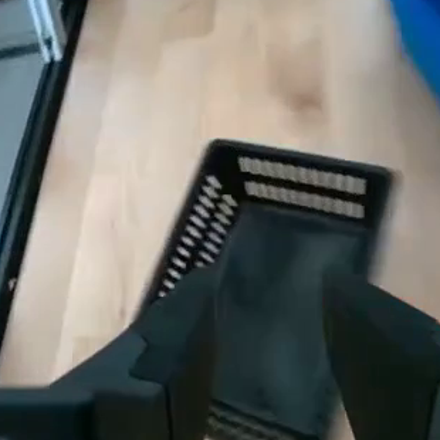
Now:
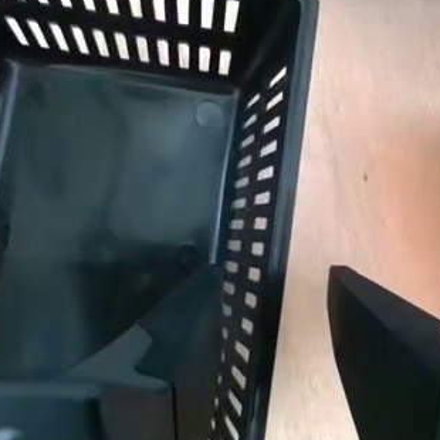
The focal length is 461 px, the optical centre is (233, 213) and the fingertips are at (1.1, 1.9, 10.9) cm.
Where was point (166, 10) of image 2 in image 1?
[329, 182]
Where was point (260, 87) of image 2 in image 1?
[374, 224]
